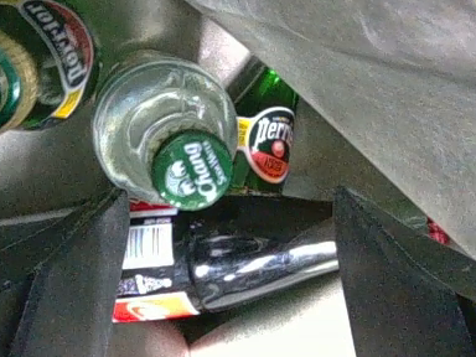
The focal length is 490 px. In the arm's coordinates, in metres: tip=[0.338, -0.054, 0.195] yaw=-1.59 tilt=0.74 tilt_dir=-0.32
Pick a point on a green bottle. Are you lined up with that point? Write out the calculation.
Green bottle: pixel (264, 108)
Spot straight below the gripper: (217, 186)
Error right in the picture ≈ 0.055 m
Error up in the picture ≈ 0.012 m
Picture right, in the arm's axes = (cos(yaw), sin(yaw)) = (cos(-1.59), sin(-1.59)) = (-0.019, -1.000)
Picture up, in the arm's axes = (-sin(yaw), cos(yaw)) = (1.000, -0.019)
Move = error right × picture right + error up × picture up = 0.055 × (-0.019, -1.000) + 0.012 × (1.000, -0.019) = (0.011, -0.055) m
New position = tip + move = (0.338, -0.054) + (0.011, -0.055) = (0.349, -0.109) m
Distance to move = √(0.011² + (-0.055)²) = 0.056 m
Lined up (within 0.02 m)? 0.056 ≥ 0.02, so no
